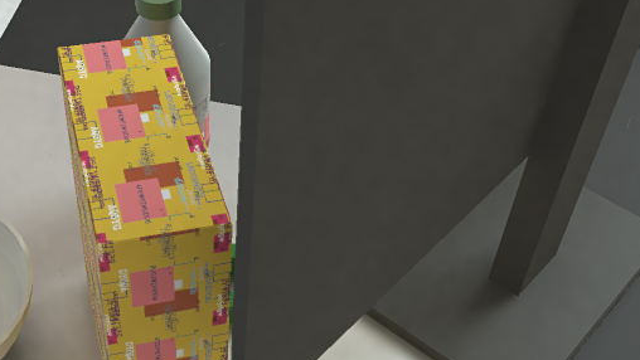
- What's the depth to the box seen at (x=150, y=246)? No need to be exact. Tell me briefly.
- Depth: 0.46m.
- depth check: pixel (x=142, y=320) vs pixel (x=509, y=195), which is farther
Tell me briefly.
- That's pixel (x=509, y=195).
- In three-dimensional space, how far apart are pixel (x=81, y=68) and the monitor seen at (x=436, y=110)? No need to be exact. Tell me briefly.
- I get 0.20m.
